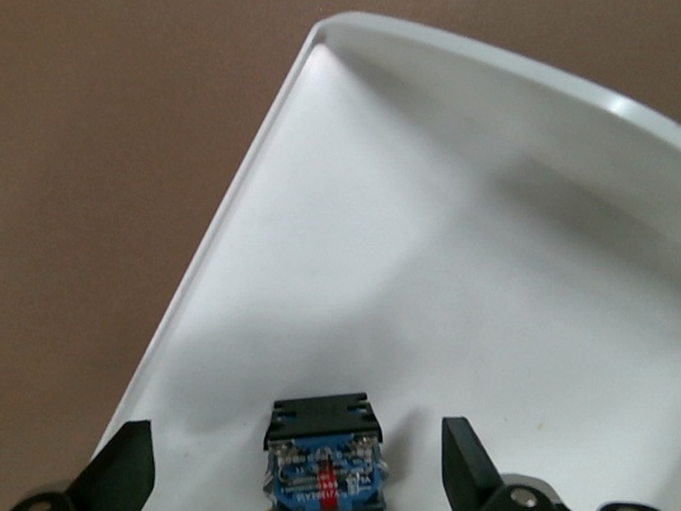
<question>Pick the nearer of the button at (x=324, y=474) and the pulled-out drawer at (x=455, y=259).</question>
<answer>The button.</answer>
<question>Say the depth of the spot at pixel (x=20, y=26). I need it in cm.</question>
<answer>21.9 centimetres.</answer>
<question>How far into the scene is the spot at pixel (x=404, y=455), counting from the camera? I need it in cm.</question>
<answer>17.4 centimetres.</answer>
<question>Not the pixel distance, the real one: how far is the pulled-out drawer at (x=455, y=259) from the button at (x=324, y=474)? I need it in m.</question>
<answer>0.080 metres.</answer>
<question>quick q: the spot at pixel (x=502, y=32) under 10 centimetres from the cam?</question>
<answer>No.</answer>
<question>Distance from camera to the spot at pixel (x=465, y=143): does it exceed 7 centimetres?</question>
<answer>Yes.</answer>
